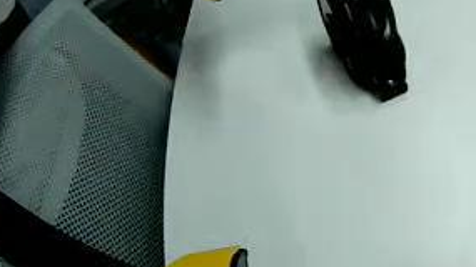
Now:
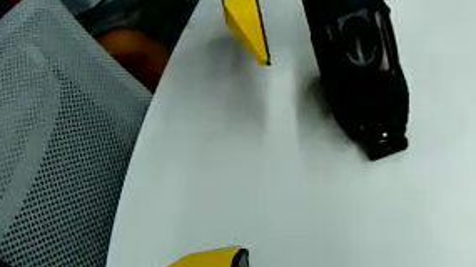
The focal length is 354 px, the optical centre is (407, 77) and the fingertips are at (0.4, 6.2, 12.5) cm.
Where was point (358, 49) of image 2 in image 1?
[371, 18]
